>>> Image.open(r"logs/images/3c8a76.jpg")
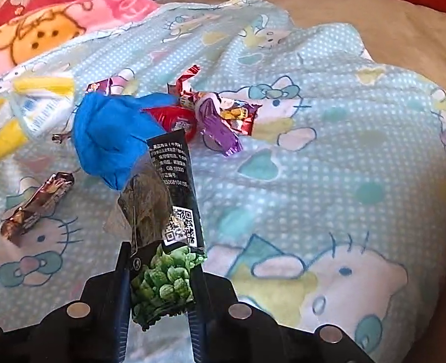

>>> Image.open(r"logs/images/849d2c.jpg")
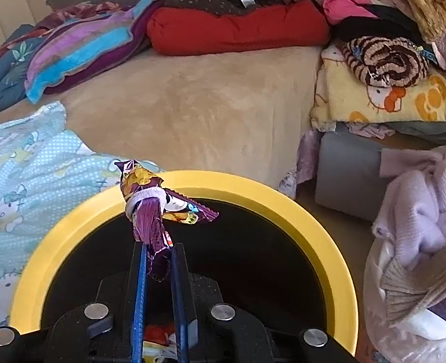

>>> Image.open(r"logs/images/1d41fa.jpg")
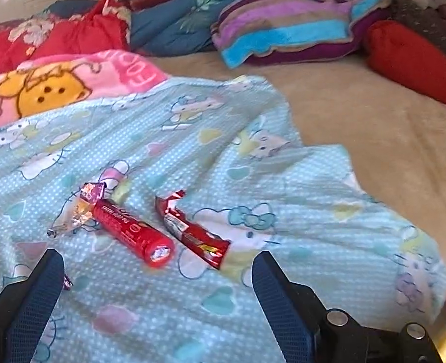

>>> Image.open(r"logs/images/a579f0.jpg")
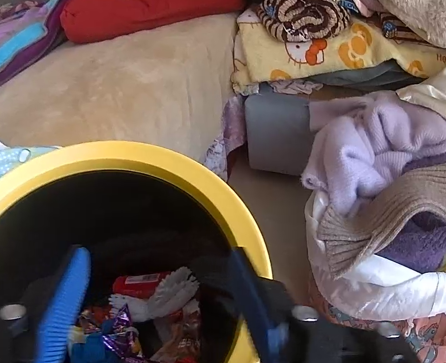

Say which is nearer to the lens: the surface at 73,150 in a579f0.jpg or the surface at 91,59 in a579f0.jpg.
surface at 73,150 in a579f0.jpg
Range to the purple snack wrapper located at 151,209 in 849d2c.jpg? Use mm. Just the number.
133
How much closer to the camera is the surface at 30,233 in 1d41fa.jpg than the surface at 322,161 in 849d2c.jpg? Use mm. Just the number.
484
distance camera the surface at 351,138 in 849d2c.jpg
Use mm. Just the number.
720
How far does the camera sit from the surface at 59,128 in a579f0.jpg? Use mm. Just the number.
404
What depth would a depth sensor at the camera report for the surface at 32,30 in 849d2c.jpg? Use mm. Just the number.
1190
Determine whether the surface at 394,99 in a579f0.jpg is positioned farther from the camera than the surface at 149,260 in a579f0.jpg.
Yes
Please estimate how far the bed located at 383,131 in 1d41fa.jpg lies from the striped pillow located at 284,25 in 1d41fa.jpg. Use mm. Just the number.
359
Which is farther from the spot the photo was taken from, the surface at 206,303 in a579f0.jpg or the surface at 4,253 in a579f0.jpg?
surface at 206,303 in a579f0.jpg
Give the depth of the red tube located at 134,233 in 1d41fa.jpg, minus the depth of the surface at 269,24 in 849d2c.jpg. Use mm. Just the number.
-444
